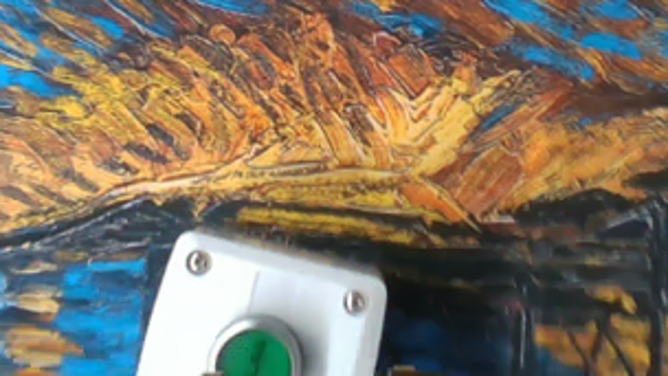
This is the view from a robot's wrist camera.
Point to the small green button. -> (258, 348)
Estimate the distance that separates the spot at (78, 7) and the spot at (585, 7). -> About 0.203m
